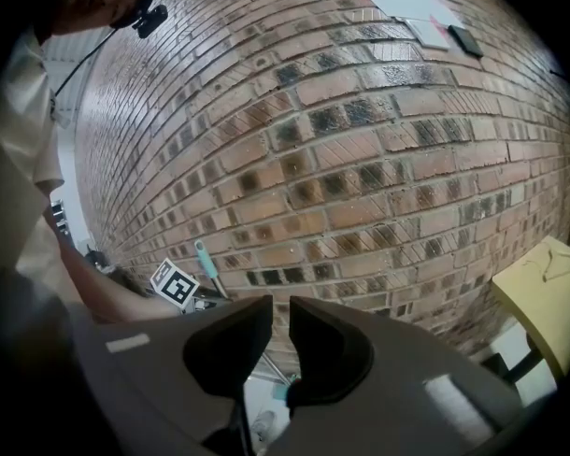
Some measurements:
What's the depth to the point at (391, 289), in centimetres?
28.3 centimetres

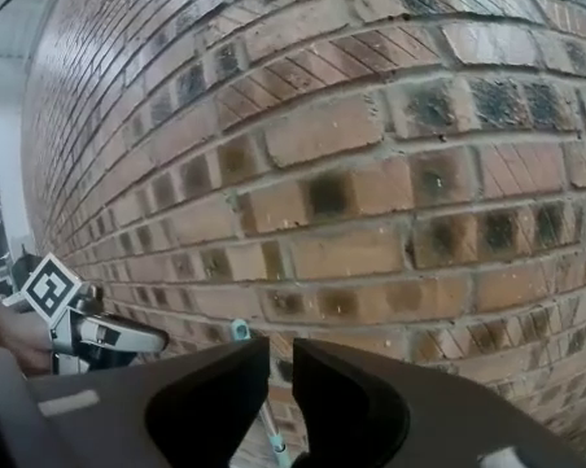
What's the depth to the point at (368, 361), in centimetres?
6.9 centimetres

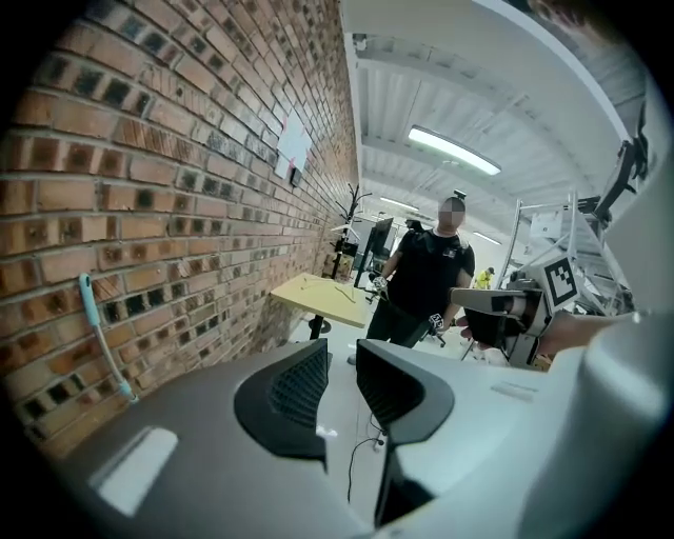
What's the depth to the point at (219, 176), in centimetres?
36.8 centimetres

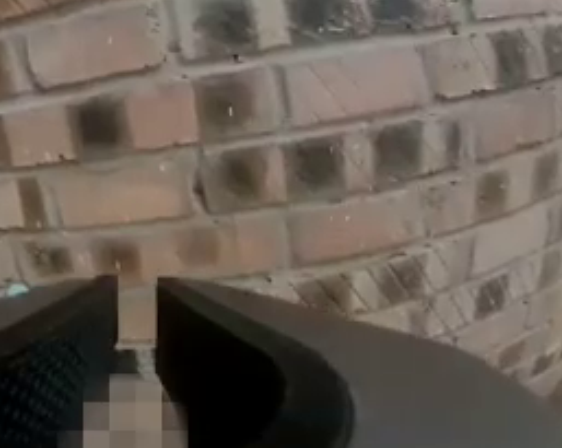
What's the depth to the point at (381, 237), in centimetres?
31.0 centimetres

